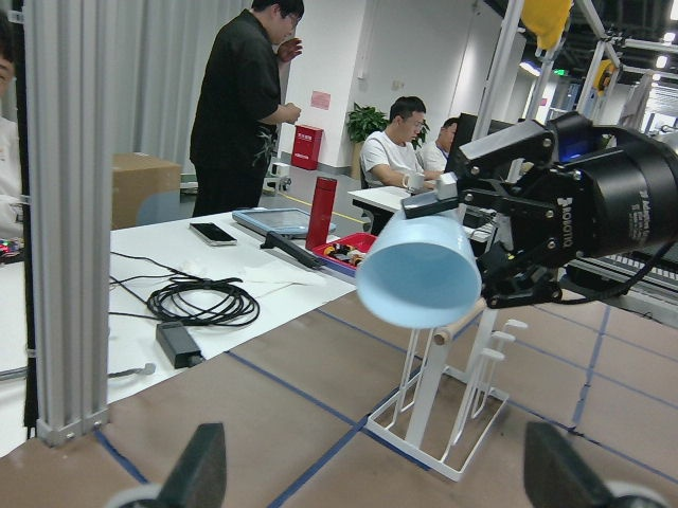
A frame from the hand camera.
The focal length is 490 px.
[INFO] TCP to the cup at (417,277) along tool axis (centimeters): 23.0
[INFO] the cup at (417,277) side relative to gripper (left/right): right
